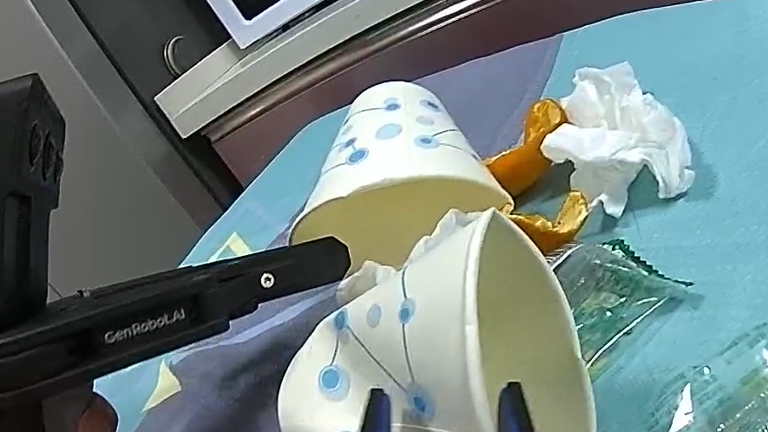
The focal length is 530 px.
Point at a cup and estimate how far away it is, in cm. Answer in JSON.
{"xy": [398, 164], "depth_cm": 19.6}
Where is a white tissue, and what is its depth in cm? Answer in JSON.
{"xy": [620, 128], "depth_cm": 20.7}
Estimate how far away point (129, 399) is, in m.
0.308
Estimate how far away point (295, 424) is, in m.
0.143
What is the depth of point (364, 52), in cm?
64.2
